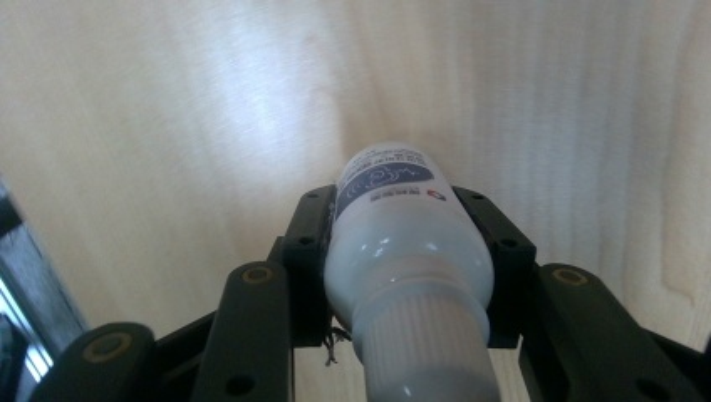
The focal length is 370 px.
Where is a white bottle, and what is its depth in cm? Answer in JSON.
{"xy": [408, 275], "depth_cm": 6.3}
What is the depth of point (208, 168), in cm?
13.1
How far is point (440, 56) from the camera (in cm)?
11.4
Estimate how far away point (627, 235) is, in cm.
13.6
